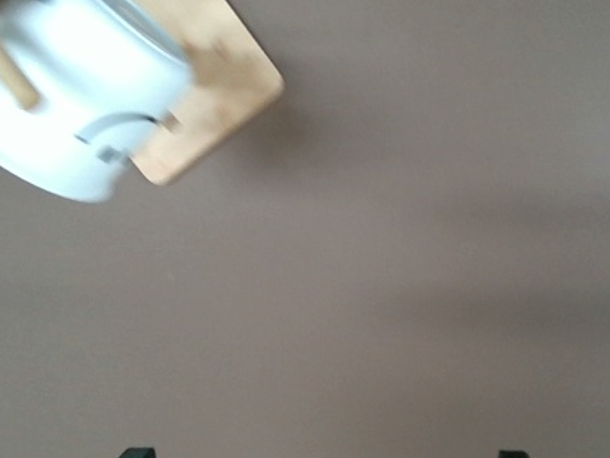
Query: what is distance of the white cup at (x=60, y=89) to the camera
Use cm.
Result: 27.7 cm.
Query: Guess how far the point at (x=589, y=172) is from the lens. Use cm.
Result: 52.6 cm.
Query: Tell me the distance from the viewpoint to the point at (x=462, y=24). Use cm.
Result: 52.7 cm.
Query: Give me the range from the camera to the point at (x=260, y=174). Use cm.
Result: 56.6 cm.
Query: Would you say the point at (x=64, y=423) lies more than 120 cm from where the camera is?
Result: Nope.
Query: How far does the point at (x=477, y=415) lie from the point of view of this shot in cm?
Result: 56.6 cm.
